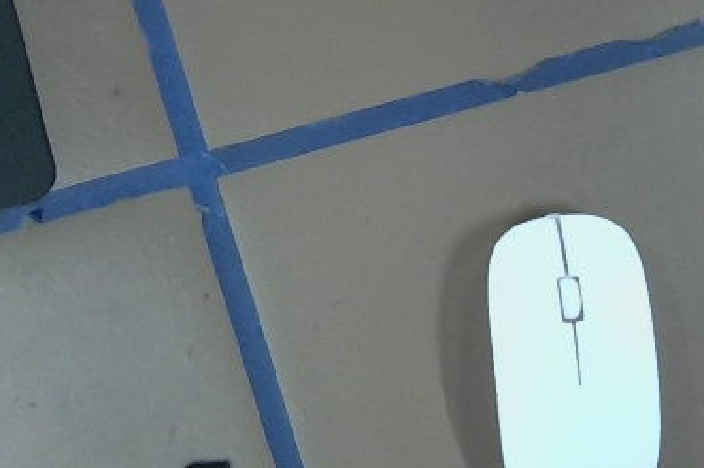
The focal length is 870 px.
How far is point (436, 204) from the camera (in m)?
0.316
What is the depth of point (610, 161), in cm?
31.8
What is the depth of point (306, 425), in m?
0.324
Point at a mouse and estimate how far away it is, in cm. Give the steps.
Location: (570, 310)
Edges: (495, 369), (655, 356)
Apparent span = √((655 − 495)² + (369 − 356)²) = 161 px
Actual span ≈ 5.7 cm
Distance = focal length × actual span / apparent span = 870 × 5.7 / 161 = 30.8 cm
